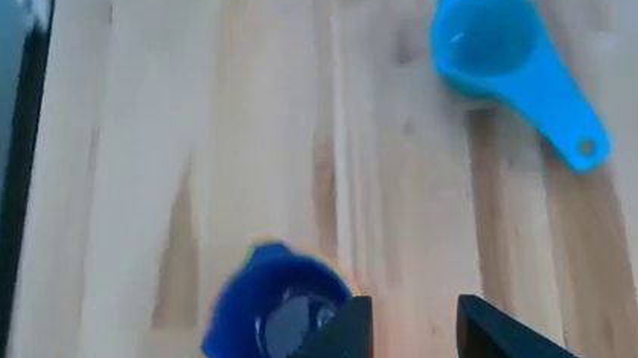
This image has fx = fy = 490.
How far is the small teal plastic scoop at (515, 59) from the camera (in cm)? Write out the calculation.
Real size ≈ 11.8 cm
Endpoints: (439, 7), (597, 115)
Apparent size = √((597 − 439)² + (115 − 7)²) = 191 px
Distance from the camera = focal length × real size ÷ apparent size = 490 × 11.8 ÷ 191 = 30.3 cm
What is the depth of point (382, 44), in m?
0.349
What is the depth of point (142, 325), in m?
0.322
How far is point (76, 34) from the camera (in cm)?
38.7
